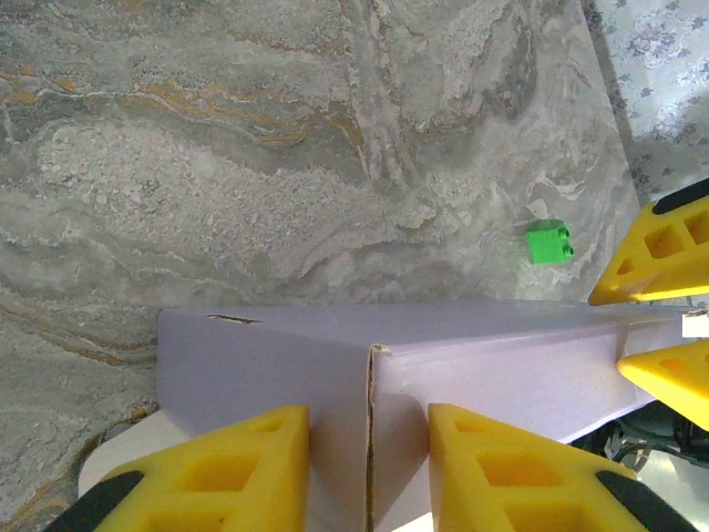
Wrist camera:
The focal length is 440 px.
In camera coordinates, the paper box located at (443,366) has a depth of 9.5cm.
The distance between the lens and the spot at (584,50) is 47.7cm.
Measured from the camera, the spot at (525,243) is 38.1cm away.
